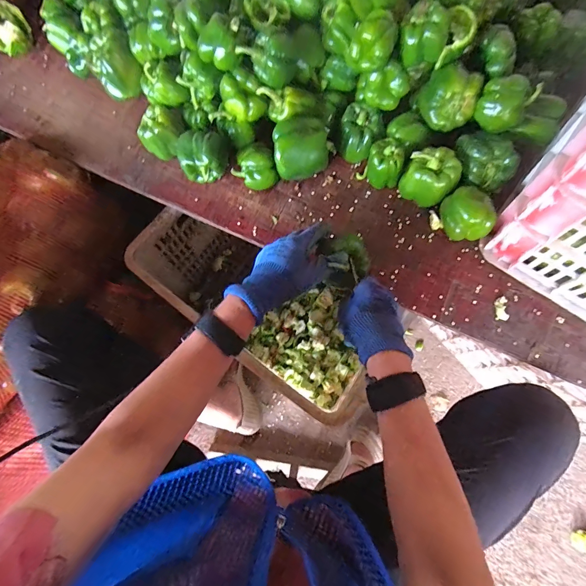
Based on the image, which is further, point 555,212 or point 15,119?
point 15,119

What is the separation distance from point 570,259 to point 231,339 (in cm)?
43.6

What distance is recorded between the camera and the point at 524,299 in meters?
0.50

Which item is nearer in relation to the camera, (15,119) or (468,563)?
(468,563)

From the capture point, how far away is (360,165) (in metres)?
0.59

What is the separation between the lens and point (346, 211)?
56.7 cm

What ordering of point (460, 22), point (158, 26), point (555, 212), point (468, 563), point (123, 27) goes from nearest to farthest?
1. point (468, 563)
2. point (555, 212)
3. point (460, 22)
4. point (158, 26)
5. point (123, 27)

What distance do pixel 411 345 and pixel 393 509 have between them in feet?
1.82

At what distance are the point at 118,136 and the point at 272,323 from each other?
0.51m

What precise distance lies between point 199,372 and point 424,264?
1.223 feet

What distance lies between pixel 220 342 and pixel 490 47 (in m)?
0.56

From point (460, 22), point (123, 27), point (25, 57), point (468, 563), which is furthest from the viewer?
point (25, 57)

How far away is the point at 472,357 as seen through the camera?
0.74 meters

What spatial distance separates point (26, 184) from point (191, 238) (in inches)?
12.17

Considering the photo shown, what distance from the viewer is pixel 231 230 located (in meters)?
0.58

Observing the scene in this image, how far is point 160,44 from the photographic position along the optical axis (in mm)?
573

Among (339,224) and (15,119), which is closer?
(339,224)

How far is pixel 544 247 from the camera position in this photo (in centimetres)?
43.7

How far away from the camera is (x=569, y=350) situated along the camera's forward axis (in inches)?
18.60

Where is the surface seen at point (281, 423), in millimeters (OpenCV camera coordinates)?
(-27, 310, 796)

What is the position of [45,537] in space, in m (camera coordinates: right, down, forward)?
(-0.157, 0.154, 0.212)

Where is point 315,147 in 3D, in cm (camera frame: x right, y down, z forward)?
(3.5, -23.0, 53.1)

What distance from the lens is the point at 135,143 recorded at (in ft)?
2.11
